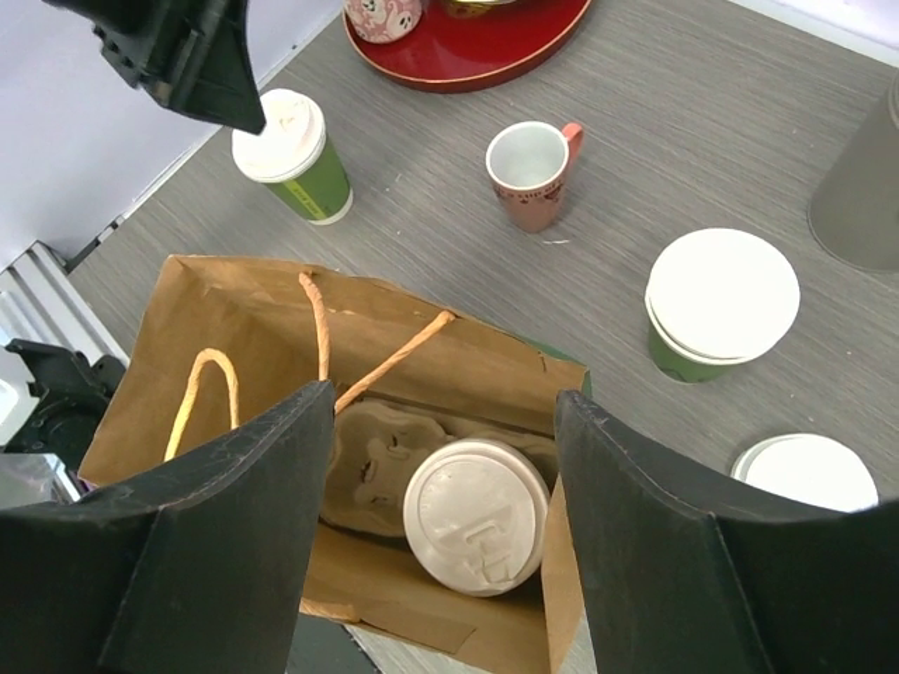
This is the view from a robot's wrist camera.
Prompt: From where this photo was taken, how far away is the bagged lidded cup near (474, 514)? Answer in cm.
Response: About 31.8cm.

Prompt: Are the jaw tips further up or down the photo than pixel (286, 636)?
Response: The jaw tips are further up in the photo.

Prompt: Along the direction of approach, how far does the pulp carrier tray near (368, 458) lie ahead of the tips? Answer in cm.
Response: About 13.7cm, forward only.

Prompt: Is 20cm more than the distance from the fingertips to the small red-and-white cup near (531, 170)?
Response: No

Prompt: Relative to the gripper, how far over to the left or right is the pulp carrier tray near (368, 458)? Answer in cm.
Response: Just about 6.8cm to the left.

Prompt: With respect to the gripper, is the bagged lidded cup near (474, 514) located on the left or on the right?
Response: For the bagged lidded cup near (474, 514), it's right.

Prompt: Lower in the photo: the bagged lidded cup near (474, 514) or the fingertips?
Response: In the photo, the bagged lidded cup near (474, 514) appears lower than the fingertips.

